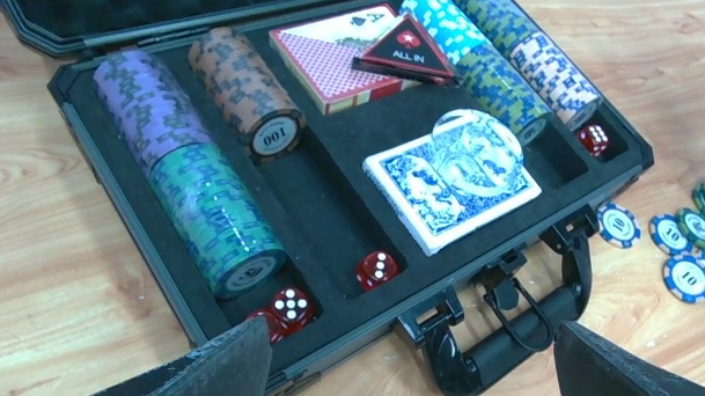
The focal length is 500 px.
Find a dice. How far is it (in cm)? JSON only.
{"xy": [377, 268], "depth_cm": 26.4}
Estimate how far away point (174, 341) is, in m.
0.27
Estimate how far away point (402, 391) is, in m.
0.29
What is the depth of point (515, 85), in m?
0.33
